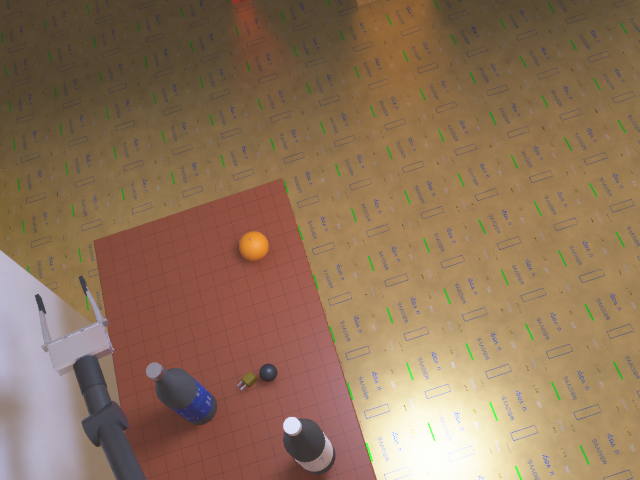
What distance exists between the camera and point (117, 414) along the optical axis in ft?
4.426

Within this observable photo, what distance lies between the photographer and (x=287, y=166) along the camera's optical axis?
2.695 m

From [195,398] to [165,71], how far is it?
5.899 ft

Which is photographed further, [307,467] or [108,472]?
[108,472]

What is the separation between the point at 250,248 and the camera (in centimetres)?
175.2

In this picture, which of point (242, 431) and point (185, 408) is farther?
point (242, 431)

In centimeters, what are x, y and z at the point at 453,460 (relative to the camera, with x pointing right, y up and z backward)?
(38.7, -63.9, -216.8)

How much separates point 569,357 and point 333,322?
72.9 cm

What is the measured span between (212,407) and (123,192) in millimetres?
1341

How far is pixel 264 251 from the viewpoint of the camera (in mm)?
1767

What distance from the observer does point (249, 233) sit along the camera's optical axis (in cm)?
177.1

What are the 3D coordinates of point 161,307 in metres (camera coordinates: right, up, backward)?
(-0.379, -0.161, -1.788)

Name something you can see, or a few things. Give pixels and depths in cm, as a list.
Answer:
- ball (268, 372): 163.7 cm

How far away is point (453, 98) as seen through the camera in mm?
2716

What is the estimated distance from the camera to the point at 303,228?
257.5 cm

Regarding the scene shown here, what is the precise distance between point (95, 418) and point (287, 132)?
1611 mm

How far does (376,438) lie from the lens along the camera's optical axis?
2228mm

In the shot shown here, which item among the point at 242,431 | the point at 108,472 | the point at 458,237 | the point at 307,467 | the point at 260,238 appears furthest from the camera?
the point at 458,237
